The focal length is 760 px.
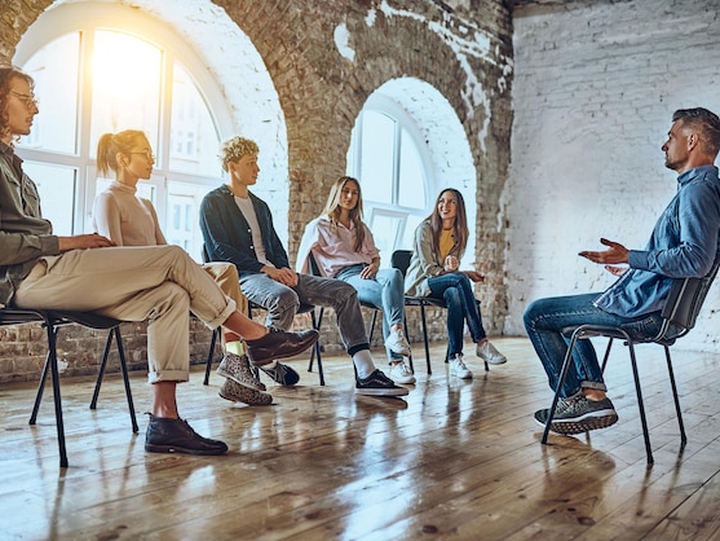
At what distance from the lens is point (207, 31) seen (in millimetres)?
5120

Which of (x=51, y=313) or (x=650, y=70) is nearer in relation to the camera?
(x=51, y=313)

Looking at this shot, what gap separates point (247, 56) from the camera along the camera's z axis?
5252mm

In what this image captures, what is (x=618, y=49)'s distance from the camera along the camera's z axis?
7219mm

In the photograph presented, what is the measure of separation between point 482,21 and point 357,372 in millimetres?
4847

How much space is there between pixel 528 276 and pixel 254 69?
12.1ft

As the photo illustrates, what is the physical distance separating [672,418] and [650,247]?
0.97m

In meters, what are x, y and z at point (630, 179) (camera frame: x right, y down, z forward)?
(2.52, -0.85, 7.14)

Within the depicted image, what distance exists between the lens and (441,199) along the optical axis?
484 cm

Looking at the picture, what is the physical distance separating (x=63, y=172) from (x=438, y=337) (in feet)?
12.0

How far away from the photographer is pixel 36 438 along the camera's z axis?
2.57 meters

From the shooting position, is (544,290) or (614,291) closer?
(614,291)

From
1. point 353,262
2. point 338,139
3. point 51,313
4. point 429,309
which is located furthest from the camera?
point 429,309

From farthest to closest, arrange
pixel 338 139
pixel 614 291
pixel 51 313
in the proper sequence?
pixel 338 139
pixel 614 291
pixel 51 313

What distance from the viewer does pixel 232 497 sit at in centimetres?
197

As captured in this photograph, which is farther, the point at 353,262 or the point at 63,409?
the point at 353,262

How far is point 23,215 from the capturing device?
235cm

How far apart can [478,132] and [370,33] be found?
5.94 ft

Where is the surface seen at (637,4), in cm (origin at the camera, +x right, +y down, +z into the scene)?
(260, -249, 716)

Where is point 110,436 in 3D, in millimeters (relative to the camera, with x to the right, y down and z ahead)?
(-872, 580, 2645)

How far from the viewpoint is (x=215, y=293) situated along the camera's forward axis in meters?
2.56

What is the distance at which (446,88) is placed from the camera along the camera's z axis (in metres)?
6.96

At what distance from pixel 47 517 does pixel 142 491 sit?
0.28 m
